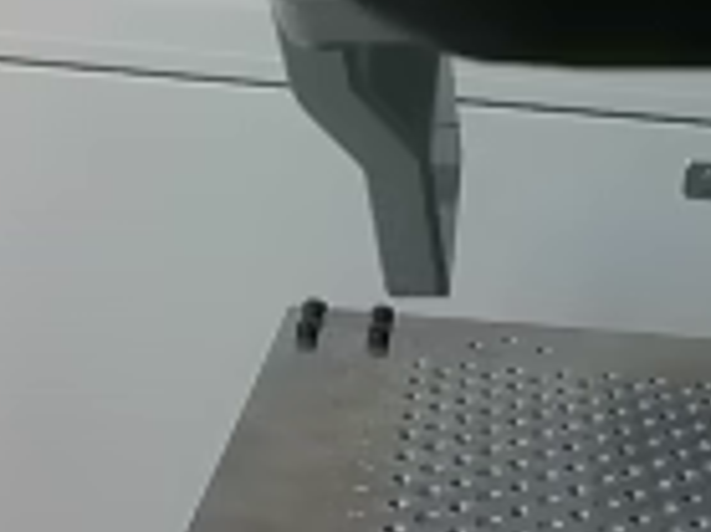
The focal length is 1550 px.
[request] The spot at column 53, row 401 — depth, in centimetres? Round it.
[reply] 122
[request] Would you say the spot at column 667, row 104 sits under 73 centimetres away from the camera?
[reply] No.
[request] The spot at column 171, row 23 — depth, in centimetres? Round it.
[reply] 117
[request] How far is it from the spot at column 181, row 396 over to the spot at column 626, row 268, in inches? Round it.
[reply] 14
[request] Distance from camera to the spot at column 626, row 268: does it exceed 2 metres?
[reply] No.
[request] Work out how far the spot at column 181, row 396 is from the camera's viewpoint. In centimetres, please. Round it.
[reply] 120
